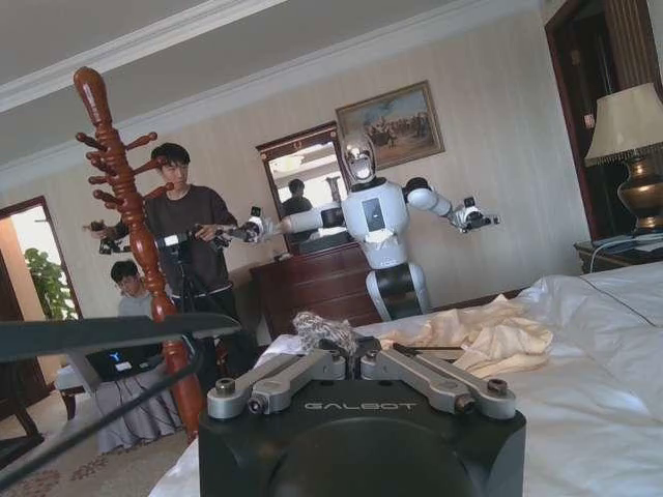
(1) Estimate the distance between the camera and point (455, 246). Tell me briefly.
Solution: Approximately 3.54 meters.
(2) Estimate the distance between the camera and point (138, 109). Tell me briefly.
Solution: Approximately 3.63 meters.
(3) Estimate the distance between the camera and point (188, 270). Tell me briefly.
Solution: Approximately 2.27 meters.
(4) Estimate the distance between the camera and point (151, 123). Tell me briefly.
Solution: Approximately 3.86 meters.
